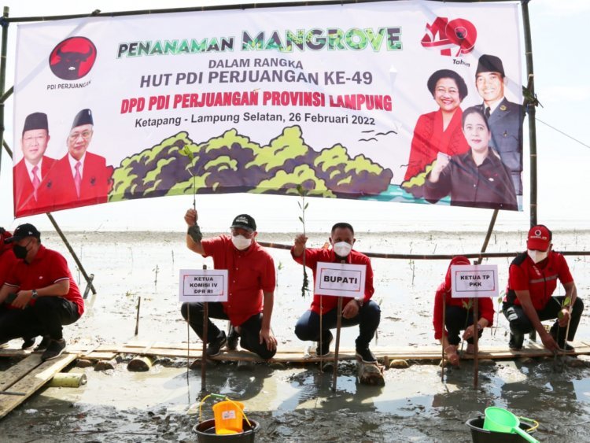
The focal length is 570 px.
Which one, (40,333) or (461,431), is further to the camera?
(40,333)

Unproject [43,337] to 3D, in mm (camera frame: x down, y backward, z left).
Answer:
(1190, -5832, 2569)

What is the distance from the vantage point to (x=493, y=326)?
7.30m

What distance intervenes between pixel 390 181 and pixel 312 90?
126cm

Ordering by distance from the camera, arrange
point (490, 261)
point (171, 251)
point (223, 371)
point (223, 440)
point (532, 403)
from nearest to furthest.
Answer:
1. point (223, 440)
2. point (532, 403)
3. point (223, 371)
4. point (490, 261)
5. point (171, 251)

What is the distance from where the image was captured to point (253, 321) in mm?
5582

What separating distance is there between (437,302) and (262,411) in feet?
7.23

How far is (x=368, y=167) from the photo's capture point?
5.91 meters

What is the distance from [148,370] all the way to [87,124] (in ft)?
8.99

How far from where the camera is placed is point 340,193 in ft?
19.4

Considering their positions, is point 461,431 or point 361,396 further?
point 361,396

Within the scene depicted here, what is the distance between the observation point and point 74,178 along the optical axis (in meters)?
6.21

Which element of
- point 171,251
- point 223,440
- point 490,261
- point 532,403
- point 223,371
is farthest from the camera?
point 171,251

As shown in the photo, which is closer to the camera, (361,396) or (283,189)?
(361,396)

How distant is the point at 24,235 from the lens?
5414 mm

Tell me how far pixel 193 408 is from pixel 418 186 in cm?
312

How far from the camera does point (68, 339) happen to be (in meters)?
6.55

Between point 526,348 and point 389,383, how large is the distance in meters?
1.74

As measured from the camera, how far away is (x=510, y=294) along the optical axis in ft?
19.7

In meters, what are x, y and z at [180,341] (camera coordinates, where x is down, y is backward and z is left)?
(1.37, -6.51, 1.31)

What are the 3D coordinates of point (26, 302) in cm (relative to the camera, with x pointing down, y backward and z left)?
(77, -542, 255)

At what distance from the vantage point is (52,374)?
16.4 feet

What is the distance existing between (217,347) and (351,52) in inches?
133
